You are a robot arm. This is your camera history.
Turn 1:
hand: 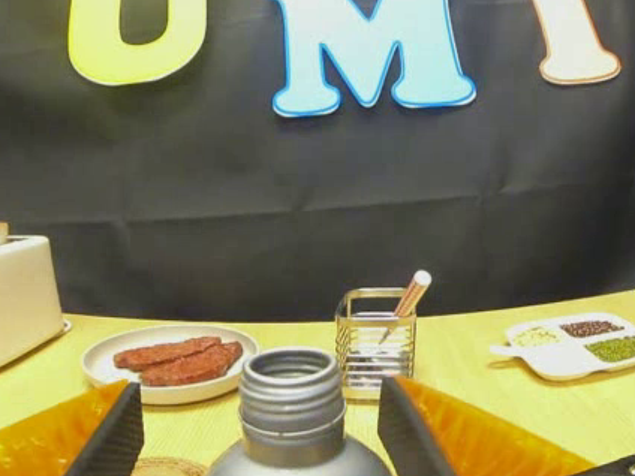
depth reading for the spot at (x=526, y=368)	457 millimetres
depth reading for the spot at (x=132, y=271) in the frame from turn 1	783 millimetres
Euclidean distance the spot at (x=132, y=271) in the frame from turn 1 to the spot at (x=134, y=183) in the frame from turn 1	171 millimetres
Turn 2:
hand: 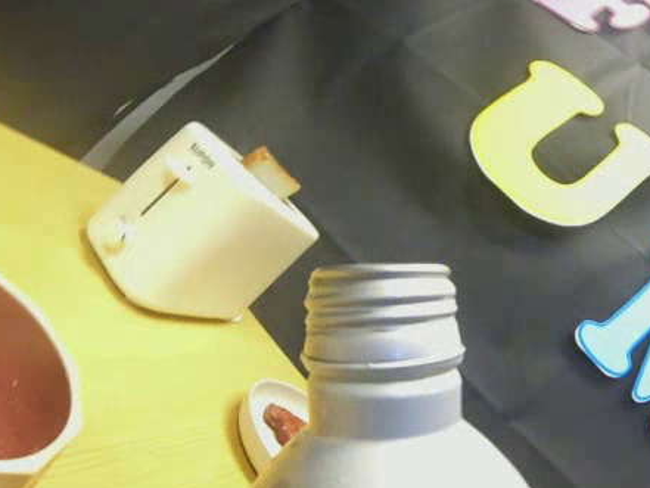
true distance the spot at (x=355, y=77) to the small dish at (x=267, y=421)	690 millimetres
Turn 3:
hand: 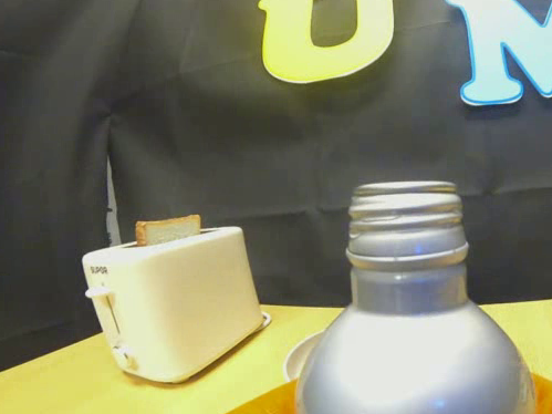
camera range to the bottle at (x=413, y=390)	63 millimetres
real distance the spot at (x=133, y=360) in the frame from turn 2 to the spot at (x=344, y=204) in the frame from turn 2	458 millimetres
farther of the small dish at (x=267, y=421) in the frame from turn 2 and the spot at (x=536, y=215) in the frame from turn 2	The spot at (x=536, y=215) in the frame from turn 2
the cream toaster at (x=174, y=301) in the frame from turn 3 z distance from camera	344 millimetres
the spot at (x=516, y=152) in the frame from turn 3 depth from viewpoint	450 millimetres
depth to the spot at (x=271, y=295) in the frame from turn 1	775 millimetres
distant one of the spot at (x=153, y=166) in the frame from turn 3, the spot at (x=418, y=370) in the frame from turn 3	The spot at (x=153, y=166) in the frame from turn 3
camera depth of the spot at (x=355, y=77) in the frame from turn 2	832 millimetres
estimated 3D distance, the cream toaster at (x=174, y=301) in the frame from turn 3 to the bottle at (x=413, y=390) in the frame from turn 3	316 millimetres
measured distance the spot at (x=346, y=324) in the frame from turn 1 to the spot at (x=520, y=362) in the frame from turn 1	194 millimetres
